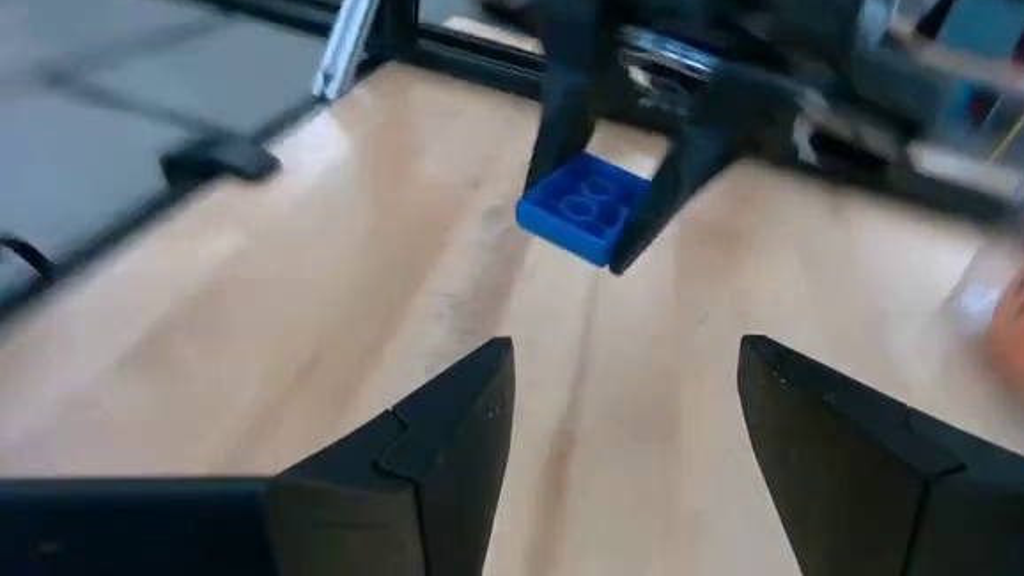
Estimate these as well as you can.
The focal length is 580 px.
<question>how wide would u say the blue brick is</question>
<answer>0.032 m</answer>
